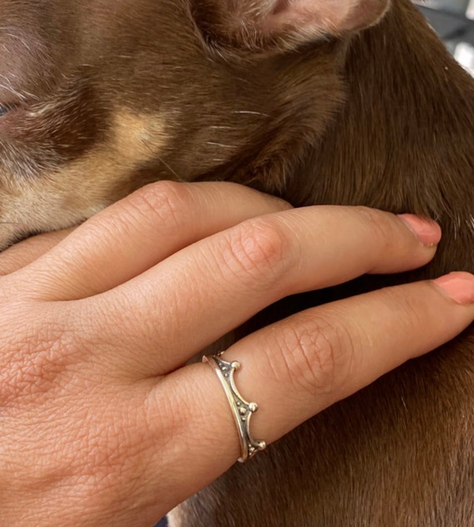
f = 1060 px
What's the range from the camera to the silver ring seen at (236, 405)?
6.9 inches
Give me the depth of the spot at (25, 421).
6.7 inches
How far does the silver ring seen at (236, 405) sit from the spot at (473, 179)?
2.7 inches
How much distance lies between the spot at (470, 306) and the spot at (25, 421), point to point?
3.3 inches
